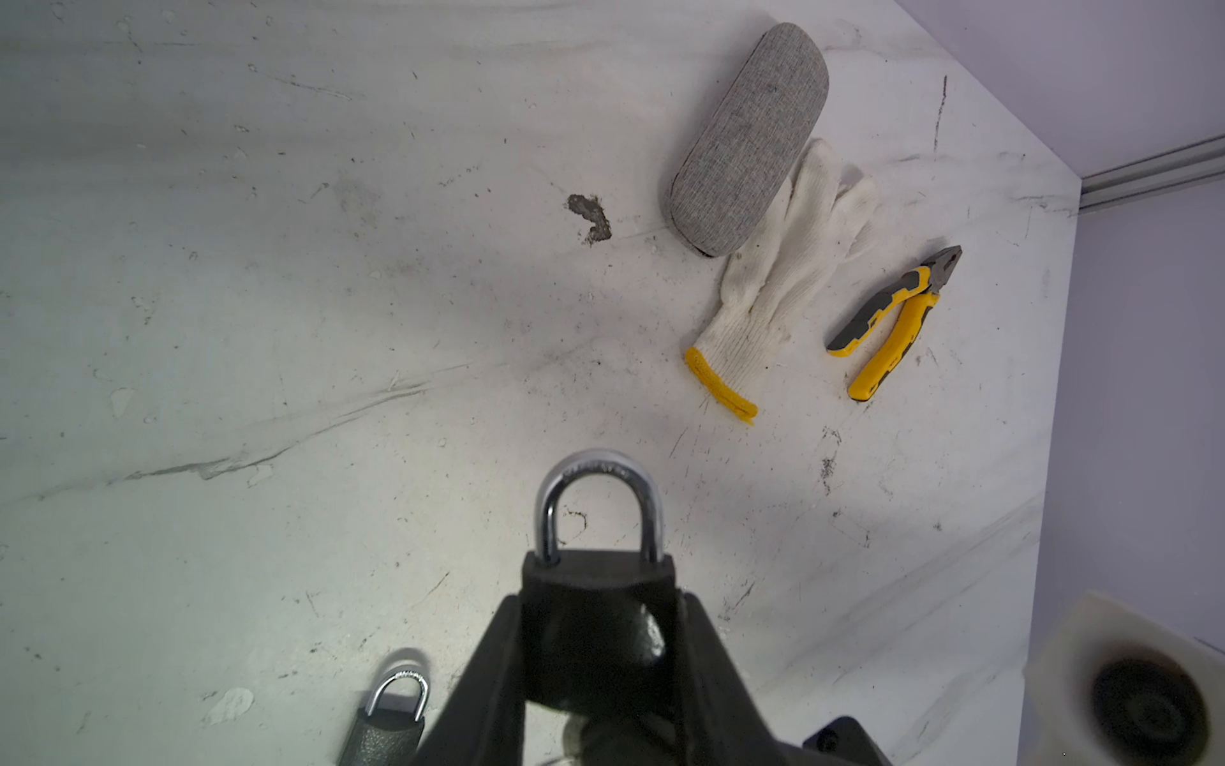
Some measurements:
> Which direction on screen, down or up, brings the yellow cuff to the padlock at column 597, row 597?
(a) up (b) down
b
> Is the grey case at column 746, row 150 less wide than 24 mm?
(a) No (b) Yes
a
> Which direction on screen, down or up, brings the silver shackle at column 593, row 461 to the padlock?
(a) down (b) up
a
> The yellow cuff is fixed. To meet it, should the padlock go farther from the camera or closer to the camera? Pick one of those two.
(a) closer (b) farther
b
